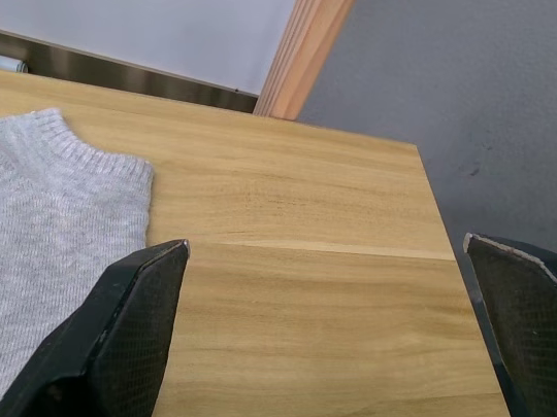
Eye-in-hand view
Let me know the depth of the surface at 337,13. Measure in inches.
9.3 in or so.
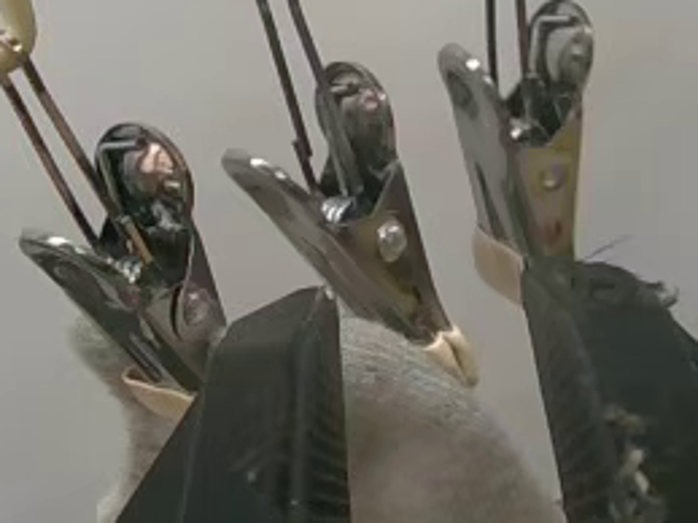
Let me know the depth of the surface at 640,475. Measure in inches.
2.7 in or so.
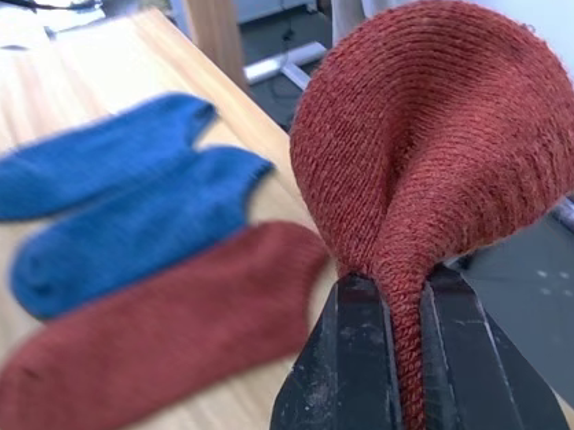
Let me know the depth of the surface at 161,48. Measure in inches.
20.5 in or so.
